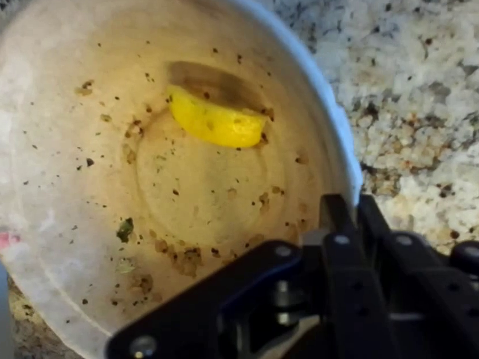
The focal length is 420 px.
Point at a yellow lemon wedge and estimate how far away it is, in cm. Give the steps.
Location: (217, 123)
Edges: (169, 105), (261, 137)
Size in pixels = sqrt((261 - 169)^2 + (137 - 105)^2) = 97 px
True size: about 5.2 cm
Depth = focal length * true size / size in pixels = 420 * 5.2 / 97 = 22.5 cm
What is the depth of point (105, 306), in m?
0.240
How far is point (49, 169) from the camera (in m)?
0.230
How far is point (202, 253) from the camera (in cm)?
25.7
